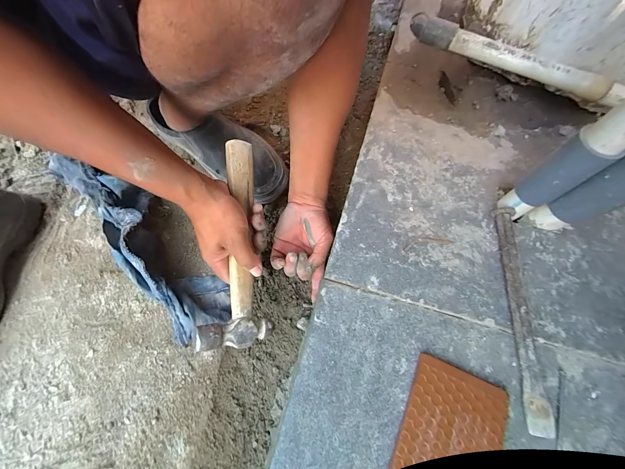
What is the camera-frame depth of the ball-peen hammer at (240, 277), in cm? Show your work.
Edge pixels: (248, 143), (215, 349)
Real span across the line of sight ≈ 25.3 cm
Apparent span = √((248 - 215)² + (349 - 143)²) = 209 px
Focal length ≈ 280 px
Depth = focal length · real span / apparent span = 280 · 25.3 / 209 = 33.9 cm
